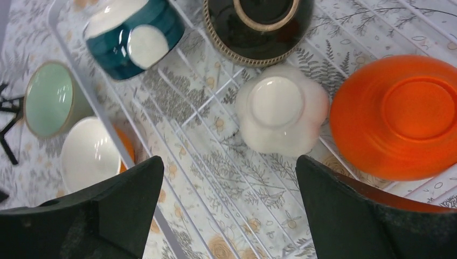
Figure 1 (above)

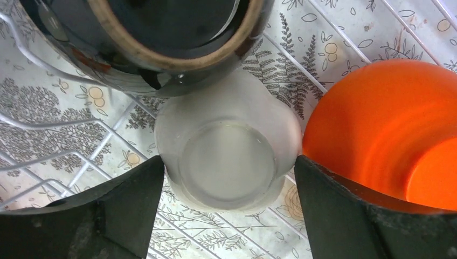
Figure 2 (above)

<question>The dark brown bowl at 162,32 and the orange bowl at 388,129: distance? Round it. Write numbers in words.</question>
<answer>four inches</answer>
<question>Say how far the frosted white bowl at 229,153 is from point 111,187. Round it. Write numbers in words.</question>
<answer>two inches</answer>
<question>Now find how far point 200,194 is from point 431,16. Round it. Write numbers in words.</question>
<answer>eight inches</answer>
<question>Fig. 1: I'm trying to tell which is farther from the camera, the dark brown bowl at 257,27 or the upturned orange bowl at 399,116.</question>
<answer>the dark brown bowl</answer>
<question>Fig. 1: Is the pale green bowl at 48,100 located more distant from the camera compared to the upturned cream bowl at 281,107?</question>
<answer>yes</answer>
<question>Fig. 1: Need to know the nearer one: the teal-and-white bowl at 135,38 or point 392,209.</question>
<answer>point 392,209</answer>
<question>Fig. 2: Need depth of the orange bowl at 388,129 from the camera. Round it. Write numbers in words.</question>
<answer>four inches</answer>
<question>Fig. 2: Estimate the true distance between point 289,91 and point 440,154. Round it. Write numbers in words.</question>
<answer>four inches</answer>
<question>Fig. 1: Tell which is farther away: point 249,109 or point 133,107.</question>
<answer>point 133,107</answer>
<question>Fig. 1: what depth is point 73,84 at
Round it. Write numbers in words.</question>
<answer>thirteen inches</answer>
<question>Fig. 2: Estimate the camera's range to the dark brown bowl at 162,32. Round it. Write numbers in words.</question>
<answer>three inches</answer>
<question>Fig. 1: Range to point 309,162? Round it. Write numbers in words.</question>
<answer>five inches</answer>
